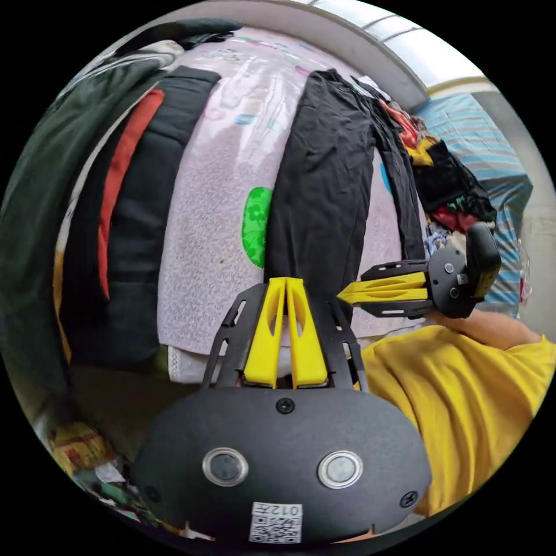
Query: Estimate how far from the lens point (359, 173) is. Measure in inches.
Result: 13.1
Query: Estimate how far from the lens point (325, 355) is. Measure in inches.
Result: 2.8
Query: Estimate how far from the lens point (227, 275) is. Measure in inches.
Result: 7.9
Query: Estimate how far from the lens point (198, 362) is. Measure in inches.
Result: 7.5
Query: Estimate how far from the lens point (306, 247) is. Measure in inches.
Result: 10.2
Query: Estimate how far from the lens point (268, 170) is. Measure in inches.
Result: 9.1
